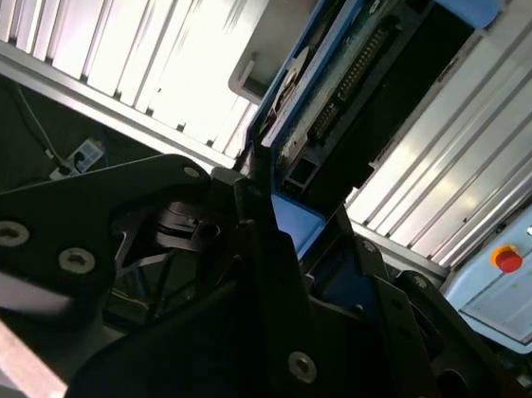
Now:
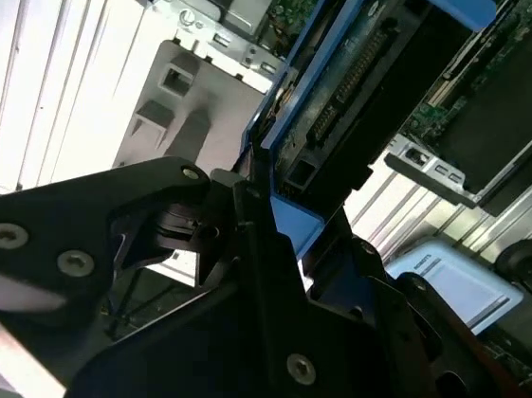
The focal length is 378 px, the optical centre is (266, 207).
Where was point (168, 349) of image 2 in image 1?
on the gripper
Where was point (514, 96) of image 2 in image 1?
out of view
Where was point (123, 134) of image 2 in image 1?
[260, 15]
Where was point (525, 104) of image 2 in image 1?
out of view
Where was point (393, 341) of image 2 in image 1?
on the gripper
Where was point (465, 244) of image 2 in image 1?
out of view
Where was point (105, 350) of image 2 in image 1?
on the gripper
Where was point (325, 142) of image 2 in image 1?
moved
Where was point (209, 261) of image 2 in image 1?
on the gripper
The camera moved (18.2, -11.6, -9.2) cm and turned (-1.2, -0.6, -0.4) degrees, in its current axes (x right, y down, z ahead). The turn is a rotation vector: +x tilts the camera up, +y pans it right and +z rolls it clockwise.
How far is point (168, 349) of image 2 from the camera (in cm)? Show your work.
Match in image 1: it moves with the camera, so can't triangulate
Depth by eye ≈ 6.4 cm
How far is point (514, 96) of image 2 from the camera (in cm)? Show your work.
Match in image 1: out of view, so can't triangulate
Depth by eye ≈ 35.6 cm
